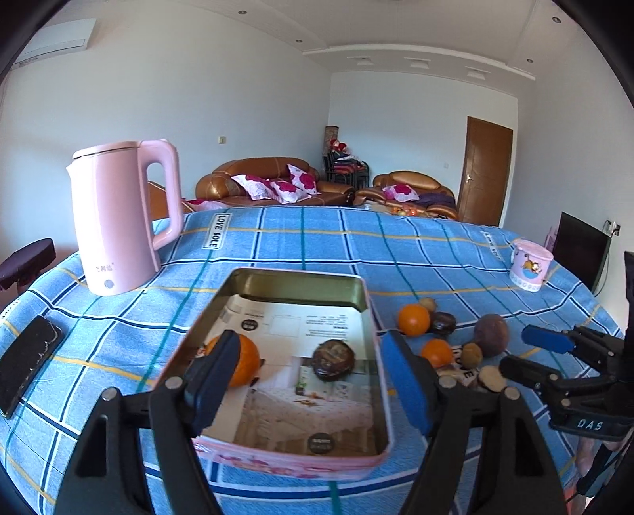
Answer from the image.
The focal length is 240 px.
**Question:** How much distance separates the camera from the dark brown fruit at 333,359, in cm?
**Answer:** Roughly 18.6 cm

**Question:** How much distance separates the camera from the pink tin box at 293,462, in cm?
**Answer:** Roughly 9.5 cm

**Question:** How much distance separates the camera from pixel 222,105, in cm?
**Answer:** Roughly 213.7 cm

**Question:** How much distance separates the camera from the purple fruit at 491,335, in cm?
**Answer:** Roughly 19.4 cm

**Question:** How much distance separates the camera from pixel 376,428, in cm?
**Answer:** Roughly 13.7 cm

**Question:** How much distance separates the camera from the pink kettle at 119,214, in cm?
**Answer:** Roughly 24.8 cm

